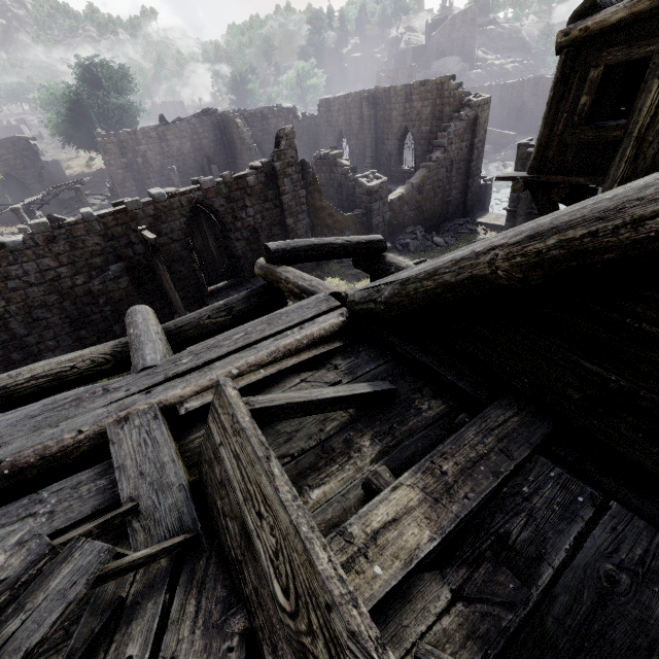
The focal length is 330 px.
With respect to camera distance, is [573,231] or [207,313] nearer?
[573,231]

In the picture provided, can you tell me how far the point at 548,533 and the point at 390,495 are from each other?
816 millimetres

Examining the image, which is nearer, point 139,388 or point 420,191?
point 139,388

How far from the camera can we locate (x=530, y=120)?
2064 inches

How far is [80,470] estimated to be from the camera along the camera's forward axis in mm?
2998

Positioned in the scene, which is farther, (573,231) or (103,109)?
(103,109)

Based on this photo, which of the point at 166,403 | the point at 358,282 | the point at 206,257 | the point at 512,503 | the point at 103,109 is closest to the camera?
the point at 512,503

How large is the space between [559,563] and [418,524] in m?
0.67

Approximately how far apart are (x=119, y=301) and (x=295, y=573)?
48.2 ft

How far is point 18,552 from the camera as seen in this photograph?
1.47m

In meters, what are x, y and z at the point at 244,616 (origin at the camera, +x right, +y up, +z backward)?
(-0.39, -1.31, -1.51)

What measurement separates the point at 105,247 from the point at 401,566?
14.5 m

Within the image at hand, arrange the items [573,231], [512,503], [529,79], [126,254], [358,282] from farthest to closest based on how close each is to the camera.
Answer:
[529,79] > [358,282] > [126,254] > [512,503] > [573,231]

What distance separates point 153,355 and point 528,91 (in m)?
68.5

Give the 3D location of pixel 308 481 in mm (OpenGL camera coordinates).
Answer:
(-149, -1070, -2322)

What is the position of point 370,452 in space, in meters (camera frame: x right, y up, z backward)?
(0.30, -0.92, -2.46)

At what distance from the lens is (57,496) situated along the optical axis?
2318mm

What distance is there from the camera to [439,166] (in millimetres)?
21719

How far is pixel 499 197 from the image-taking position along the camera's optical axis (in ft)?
130

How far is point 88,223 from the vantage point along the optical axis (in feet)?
38.7

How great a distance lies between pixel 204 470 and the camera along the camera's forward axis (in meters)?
2.22

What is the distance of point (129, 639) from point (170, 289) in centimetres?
1242

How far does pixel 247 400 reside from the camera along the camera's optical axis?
7.34 feet
